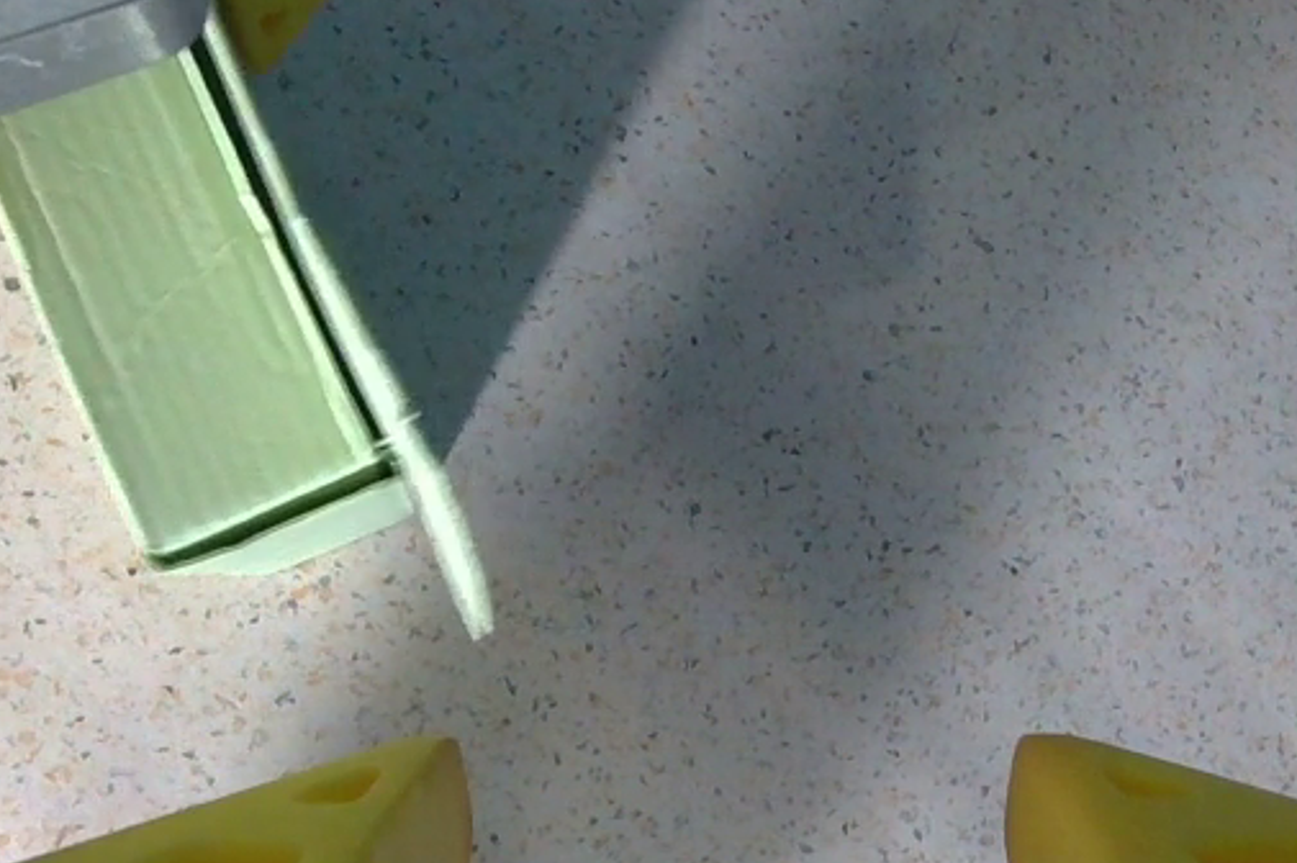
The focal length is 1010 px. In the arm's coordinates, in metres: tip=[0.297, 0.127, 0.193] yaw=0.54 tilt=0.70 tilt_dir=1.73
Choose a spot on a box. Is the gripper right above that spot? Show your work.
Box: pixel (252, 422)
Where the gripper would land: (530, 665)
Offset right in the image ≈ -0.057 m
Offset up in the image ≈ 0.046 m
Image right, in the arm's axes = (cos(yaw), sin(yaw)) = (cos(0.54), sin(0.54)) = (0.858, 0.514)
Image up, in the arm's axes = (-sin(yaw), cos(yaw)) = (-0.514, 0.858)
Move = offset right · image right + offset up · image up = -0.057 · (0.858, 0.514) + 0.046 · (-0.514, 0.858) = (-0.073, 0.010) m
Goal = tip + move = (0.297, 0.127) + (-0.073, 0.010) = (0.224, 0.137) m
Length of the move = √((-0.073)² + 0.010²) = 0.074 m
Lined up (within 0.02 m)? 0.074 ≥ 0.02, so no
